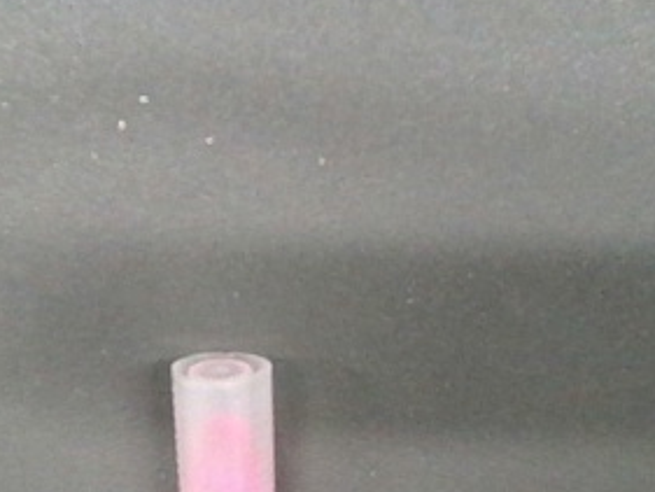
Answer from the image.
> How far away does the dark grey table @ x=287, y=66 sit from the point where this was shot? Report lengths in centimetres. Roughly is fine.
The distance from the camera to the dark grey table @ x=287, y=66 is 14 cm.
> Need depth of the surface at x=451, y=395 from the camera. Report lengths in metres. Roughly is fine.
Seen from the camera, the surface at x=451, y=395 lies at a depth of 0.15 m.
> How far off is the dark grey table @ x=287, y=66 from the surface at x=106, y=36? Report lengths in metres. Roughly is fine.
The real-world distance between the surface at x=106, y=36 and the dark grey table @ x=287, y=66 is approximately 0.03 m.
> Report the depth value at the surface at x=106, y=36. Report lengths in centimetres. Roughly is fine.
The distance from the camera to the surface at x=106, y=36 is 13 cm.
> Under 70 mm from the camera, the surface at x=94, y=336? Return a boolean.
False
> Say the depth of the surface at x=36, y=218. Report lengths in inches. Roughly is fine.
In camera coordinates, the surface at x=36, y=218 has a depth of 5 in.
